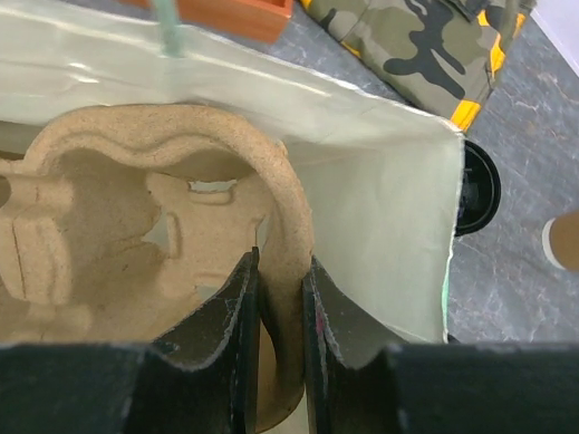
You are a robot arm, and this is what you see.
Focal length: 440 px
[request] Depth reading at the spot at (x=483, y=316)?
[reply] Around 0.460 metres
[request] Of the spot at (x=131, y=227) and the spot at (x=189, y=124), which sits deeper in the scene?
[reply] The spot at (x=131, y=227)
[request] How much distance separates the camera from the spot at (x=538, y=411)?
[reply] Around 0.032 metres
